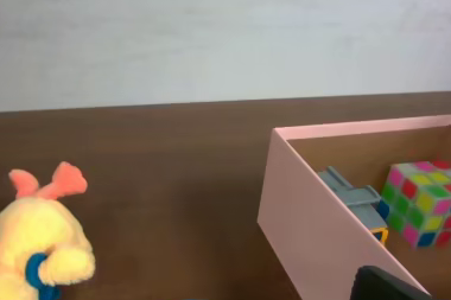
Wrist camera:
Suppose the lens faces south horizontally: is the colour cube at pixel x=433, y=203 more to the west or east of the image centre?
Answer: West.
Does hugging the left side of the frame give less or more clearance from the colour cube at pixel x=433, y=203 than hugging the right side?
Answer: More.
